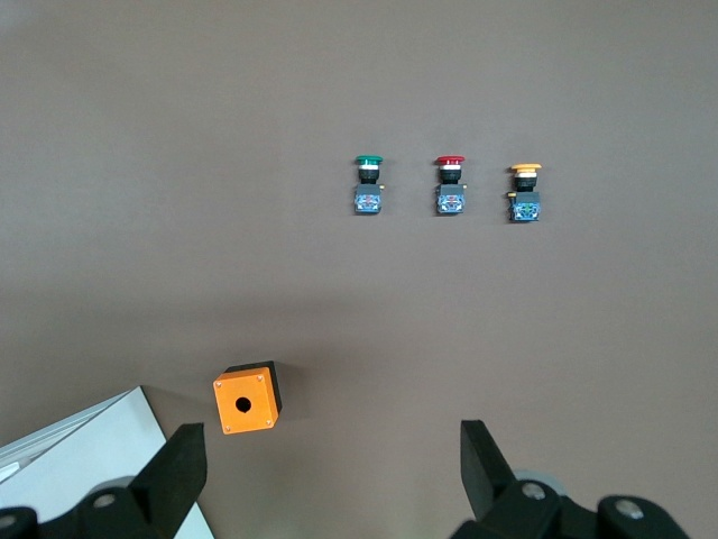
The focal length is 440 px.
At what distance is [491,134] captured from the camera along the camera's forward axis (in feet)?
2.01

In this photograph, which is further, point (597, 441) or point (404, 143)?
point (597, 441)

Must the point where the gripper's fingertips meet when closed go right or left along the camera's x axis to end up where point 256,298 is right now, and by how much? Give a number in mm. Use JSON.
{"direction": "left", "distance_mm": 145}

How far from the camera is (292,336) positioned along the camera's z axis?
2.134ft

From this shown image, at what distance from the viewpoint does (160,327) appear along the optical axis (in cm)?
65.4

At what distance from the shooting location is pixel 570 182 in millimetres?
616

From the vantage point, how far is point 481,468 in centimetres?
12.1

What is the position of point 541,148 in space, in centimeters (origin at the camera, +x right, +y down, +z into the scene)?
(25.5, -17.4, 61.3)

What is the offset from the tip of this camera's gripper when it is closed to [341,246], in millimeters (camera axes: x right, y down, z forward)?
(-18, -96, 471)

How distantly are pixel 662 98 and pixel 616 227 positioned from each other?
187 millimetres

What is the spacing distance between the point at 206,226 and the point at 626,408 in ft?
2.24

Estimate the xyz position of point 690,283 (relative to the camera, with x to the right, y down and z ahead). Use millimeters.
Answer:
(479, 18, 626)

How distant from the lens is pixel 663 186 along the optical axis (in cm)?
61.3

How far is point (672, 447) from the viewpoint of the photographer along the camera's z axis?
0.65 m

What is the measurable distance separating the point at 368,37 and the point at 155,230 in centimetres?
41.3

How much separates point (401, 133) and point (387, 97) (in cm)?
5.3

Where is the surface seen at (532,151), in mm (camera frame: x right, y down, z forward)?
(242, -171, 613)

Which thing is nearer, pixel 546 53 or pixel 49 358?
pixel 546 53

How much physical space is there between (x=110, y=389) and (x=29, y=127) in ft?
1.33

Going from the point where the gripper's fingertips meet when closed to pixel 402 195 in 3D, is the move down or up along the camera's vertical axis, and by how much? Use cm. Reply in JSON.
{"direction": "up", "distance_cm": 16.8}

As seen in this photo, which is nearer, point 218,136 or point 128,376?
point 218,136

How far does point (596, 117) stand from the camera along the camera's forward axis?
605mm

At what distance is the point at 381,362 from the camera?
0.65m

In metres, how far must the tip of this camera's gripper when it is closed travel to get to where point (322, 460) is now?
0.56

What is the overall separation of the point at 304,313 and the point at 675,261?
547mm
